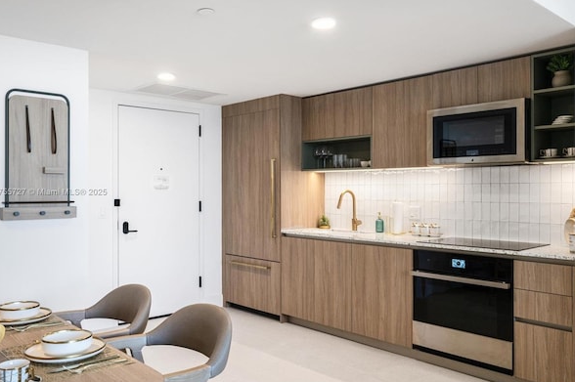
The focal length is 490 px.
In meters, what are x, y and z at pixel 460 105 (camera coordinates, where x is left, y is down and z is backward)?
(-1.36, -0.68, -3.87)

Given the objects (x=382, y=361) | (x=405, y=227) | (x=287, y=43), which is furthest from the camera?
(x=405, y=227)

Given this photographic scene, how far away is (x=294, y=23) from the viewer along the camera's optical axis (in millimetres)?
2876

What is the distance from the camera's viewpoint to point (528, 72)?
3.48 meters

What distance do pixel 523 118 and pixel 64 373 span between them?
3.19 m

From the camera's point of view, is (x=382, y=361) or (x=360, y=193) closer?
(x=382, y=361)

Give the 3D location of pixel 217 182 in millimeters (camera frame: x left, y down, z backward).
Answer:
(813, -102, -5766)

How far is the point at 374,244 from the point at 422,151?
2.88ft

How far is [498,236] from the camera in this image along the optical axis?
3.97m

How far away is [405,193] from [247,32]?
2.34 m

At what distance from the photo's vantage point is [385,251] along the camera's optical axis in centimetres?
407

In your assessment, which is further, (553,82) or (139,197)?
(139,197)

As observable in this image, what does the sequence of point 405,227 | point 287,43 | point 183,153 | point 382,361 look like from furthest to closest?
point 183,153 > point 405,227 > point 382,361 > point 287,43

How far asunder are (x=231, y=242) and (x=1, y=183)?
9.56ft

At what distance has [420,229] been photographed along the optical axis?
4.42 m

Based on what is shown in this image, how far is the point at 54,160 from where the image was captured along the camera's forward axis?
3.23 metres

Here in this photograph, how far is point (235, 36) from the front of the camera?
313cm

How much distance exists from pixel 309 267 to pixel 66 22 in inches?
115

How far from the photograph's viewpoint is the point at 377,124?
4460mm

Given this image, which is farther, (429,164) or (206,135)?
(206,135)

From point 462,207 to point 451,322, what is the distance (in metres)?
1.05

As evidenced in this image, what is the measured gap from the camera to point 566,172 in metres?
3.59

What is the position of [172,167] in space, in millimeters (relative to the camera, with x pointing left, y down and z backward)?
(1243, -254, -5370)
